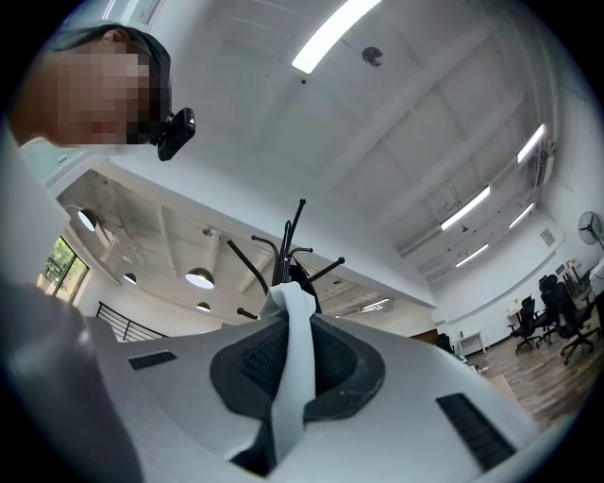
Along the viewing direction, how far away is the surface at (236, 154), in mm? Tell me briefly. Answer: In camera coordinates, the surface at (236, 154) has a depth of 1636 mm.
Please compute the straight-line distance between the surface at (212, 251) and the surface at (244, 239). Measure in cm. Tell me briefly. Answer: The estimated distance from the surface at (244, 239) to the surface at (212, 251) is 297.7 cm.
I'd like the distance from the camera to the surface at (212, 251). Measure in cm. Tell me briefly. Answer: The estimated depth of the surface at (212, 251) from the camera is 351.3 cm.
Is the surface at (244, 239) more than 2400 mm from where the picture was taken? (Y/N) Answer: N
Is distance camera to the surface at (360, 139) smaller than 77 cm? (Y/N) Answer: N
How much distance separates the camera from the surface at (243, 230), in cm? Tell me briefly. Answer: Seen from the camera, the surface at (243, 230) lies at a depth of 118.4 cm.
